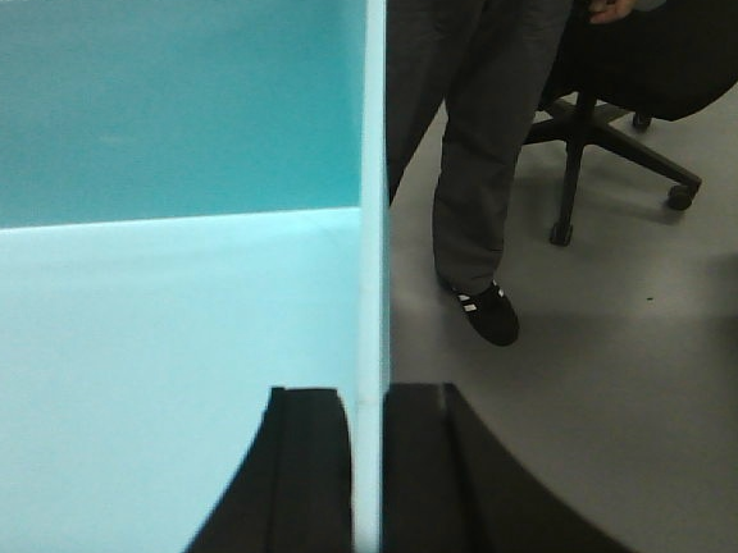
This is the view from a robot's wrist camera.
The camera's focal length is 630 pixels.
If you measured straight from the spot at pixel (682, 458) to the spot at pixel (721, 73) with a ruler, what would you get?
around 72.9 cm
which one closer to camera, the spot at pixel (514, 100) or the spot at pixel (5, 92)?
the spot at pixel (5, 92)
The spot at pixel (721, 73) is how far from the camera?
around 122.6 cm
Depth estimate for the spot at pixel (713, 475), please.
around 115.9 cm
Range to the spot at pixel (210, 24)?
around 23.0 cm
